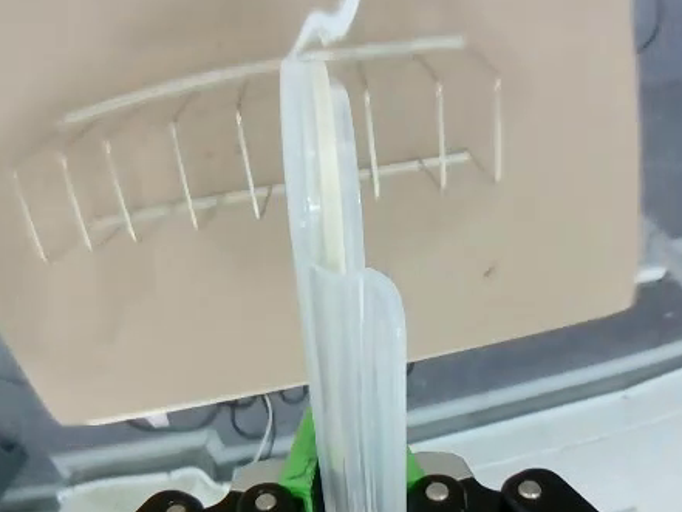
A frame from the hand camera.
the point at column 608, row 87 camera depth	38.7 cm
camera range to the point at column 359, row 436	11.2 cm
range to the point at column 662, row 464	142.2 cm
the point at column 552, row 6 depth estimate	36.5 cm
